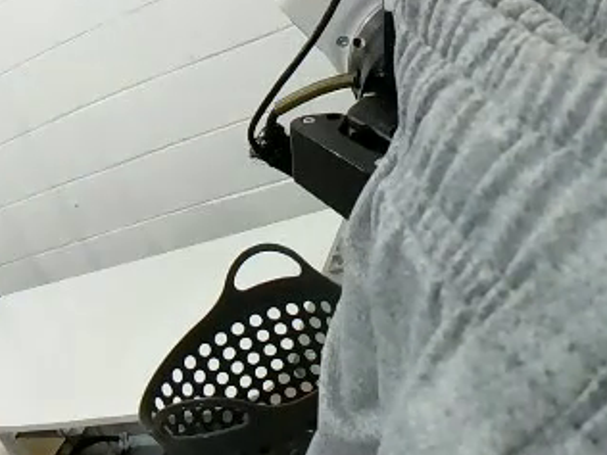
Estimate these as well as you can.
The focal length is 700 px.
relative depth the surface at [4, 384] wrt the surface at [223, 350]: 0.52 meters
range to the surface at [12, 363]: 1.38 meters
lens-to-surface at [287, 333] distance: 0.79 meters
